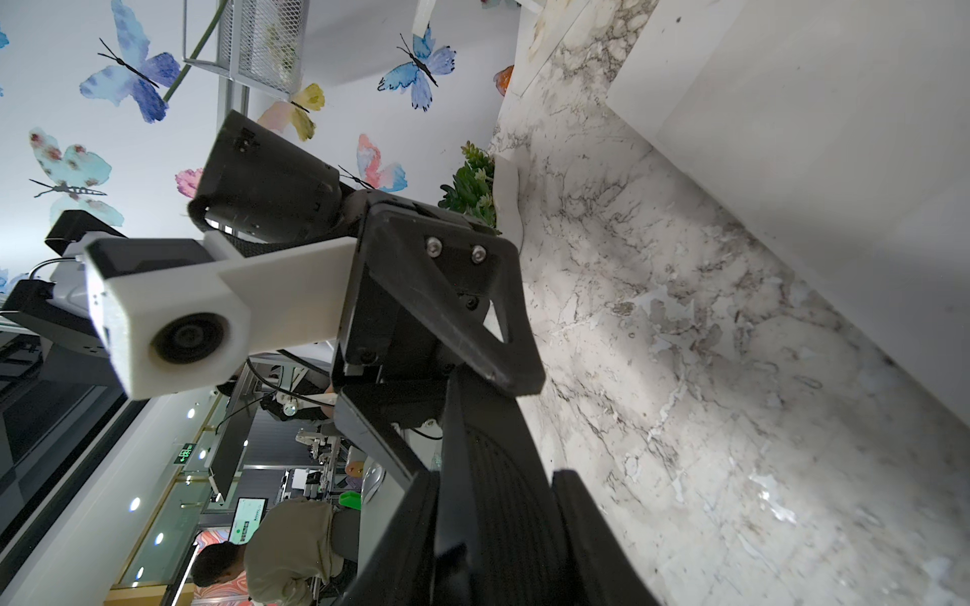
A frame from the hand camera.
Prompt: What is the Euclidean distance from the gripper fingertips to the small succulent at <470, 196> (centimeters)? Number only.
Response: 34.2

